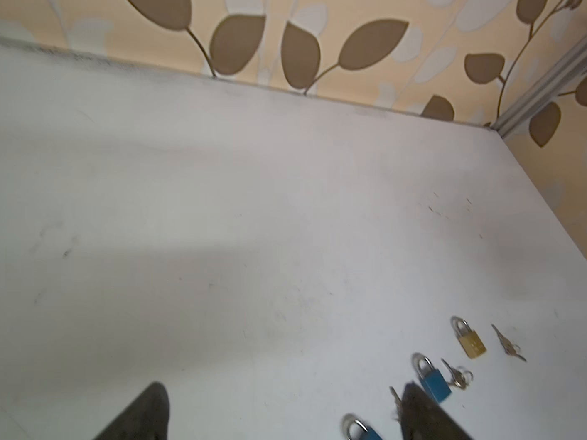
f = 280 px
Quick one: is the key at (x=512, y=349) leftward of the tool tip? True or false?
False

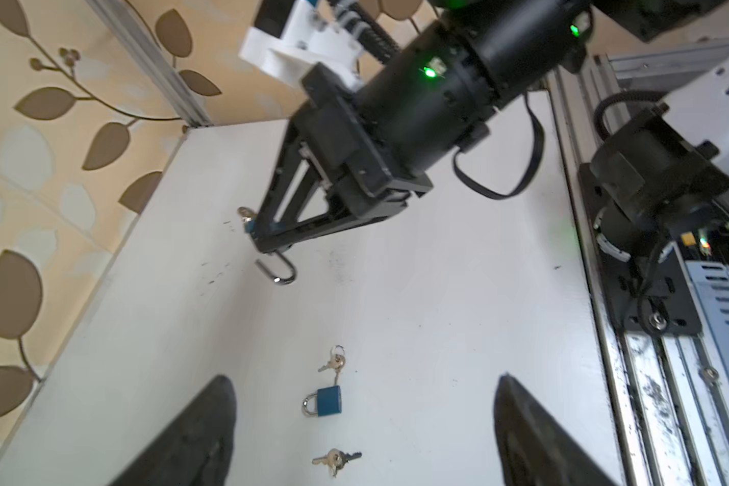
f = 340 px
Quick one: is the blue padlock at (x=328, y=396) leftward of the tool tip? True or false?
True

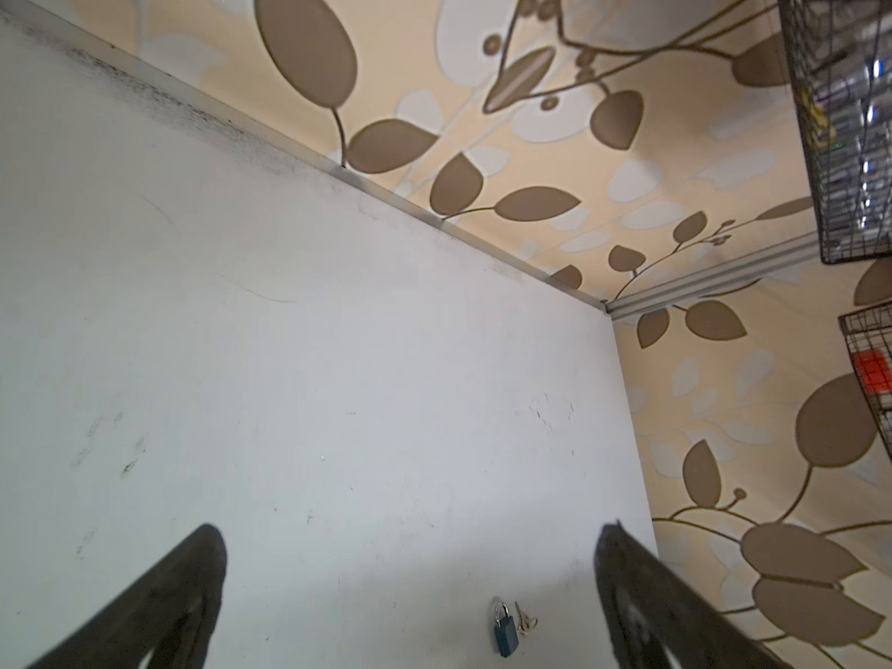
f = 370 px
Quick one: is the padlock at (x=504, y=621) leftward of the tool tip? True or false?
False

